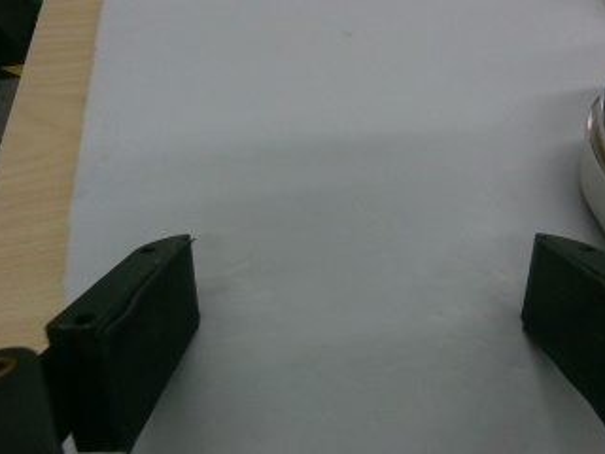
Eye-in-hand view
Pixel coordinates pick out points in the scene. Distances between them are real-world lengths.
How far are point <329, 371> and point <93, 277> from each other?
About 6.3 cm
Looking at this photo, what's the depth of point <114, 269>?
About 7.7 cm
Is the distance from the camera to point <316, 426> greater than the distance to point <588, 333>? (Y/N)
Y
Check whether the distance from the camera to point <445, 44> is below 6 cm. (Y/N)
N
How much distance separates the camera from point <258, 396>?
About 8.4 cm
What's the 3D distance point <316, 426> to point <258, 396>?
About 1.7 cm
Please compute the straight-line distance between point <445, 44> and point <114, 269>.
About 13.6 cm
